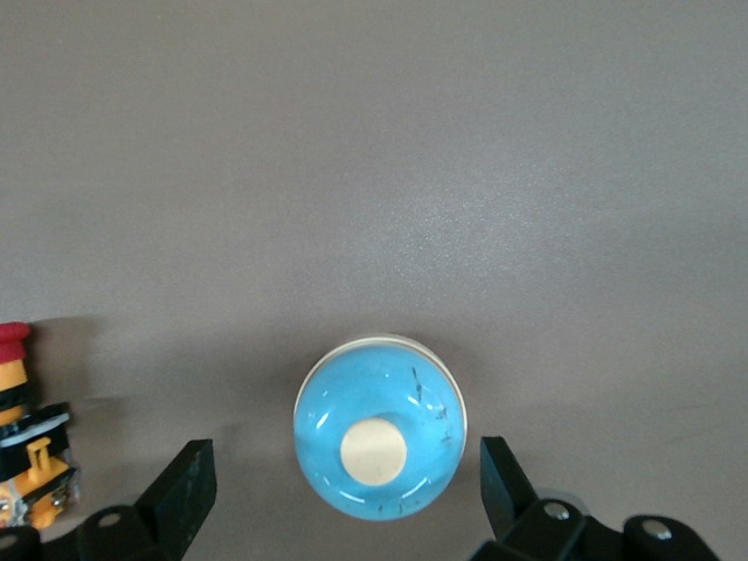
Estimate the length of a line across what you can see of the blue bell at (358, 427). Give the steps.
Actual span ~ 5.8 cm
Edges: (295, 427), (465, 427)
Apparent span = 465 - 295 = 170 px
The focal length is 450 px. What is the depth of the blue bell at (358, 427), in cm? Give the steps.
Depth = focal length * actual span / apparent span = 450 * 5.8 / 170 = 15.4 cm
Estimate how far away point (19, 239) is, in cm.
18.3
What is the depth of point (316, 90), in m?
0.18
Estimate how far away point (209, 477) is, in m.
0.15
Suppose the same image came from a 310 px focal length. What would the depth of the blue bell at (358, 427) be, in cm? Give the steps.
Depth = focal length * actual span / apparent span = 310 * 5.8 / 170 = 10.6 cm
